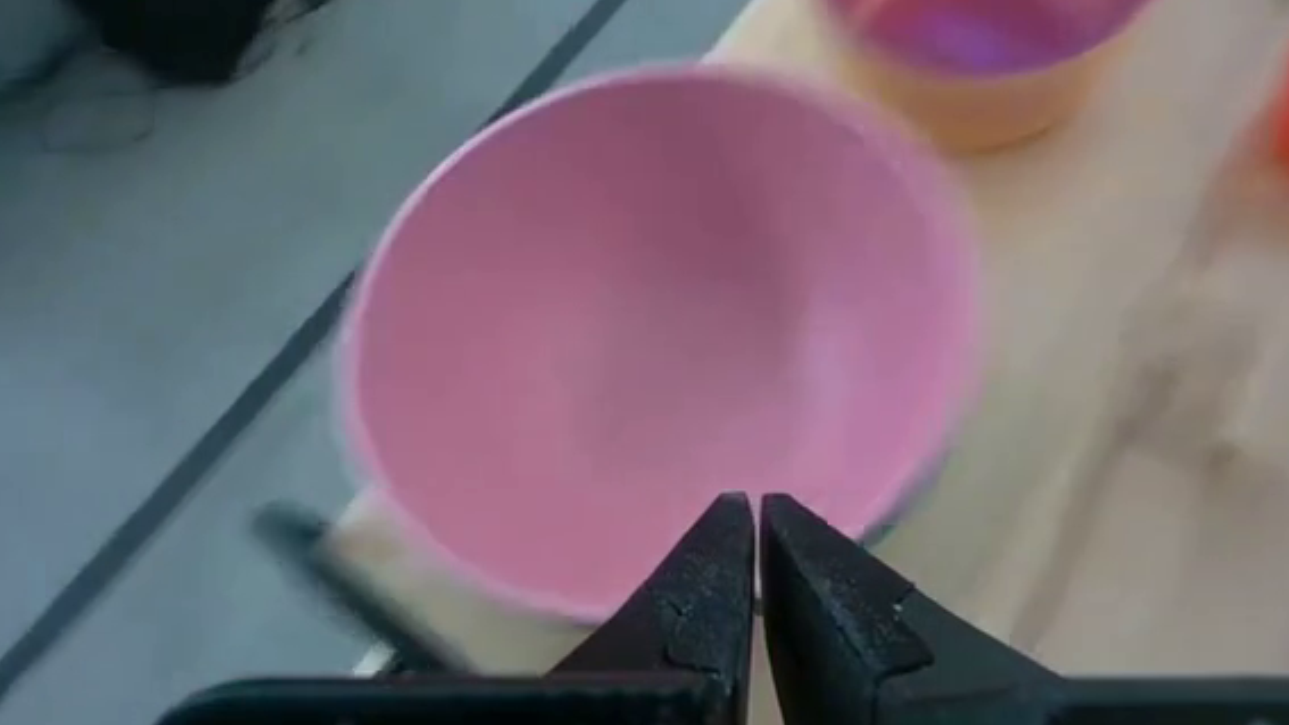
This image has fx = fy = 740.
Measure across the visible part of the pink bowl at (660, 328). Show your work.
Physical size ≈ 15.5 cm
Edges: (348, 429), (968, 231)
Apparent size = √((968 - 348)² + (429 - 231)²) = 651 px
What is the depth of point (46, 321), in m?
1.785
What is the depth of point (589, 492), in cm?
21.6
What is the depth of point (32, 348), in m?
1.757
